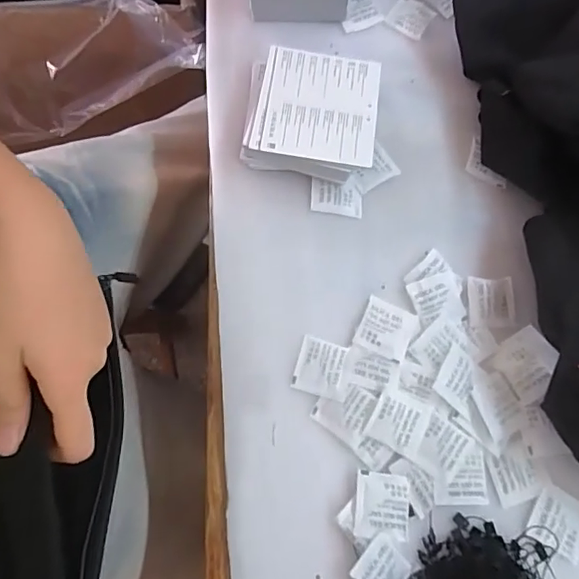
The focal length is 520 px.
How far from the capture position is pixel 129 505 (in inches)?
18.18

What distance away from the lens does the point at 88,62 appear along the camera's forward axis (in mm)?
678

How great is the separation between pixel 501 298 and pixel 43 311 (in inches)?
13.35

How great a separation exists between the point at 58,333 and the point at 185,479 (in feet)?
1.017

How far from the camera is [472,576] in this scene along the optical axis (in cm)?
39.0

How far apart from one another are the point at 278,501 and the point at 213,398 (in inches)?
3.31

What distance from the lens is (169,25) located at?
63.1 centimetres

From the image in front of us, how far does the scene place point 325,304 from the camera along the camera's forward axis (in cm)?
41.7

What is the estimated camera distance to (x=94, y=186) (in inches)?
18.29

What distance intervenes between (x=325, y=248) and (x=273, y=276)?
0.048 meters

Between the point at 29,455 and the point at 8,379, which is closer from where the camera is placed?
the point at 8,379

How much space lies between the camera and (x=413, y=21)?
0.471 m

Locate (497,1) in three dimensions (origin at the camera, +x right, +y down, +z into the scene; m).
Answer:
(0.183, -0.252, 0.424)

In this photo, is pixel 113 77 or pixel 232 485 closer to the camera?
pixel 232 485

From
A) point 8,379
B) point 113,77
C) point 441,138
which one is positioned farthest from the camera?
point 113,77

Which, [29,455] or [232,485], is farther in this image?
[232,485]

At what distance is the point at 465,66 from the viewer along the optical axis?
45.7 cm

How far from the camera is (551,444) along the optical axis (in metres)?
0.422

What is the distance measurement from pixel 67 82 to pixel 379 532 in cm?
66.6

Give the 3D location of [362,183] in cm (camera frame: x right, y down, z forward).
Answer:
(6.2, -9.2, 43.7)

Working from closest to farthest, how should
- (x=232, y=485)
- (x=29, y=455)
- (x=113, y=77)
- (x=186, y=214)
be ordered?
(x=29, y=455) → (x=232, y=485) → (x=186, y=214) → (x=113, y=77)

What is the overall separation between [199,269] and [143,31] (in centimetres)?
62.5

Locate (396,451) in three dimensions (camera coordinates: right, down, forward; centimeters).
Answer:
(7.7, 11.3, 40.7)
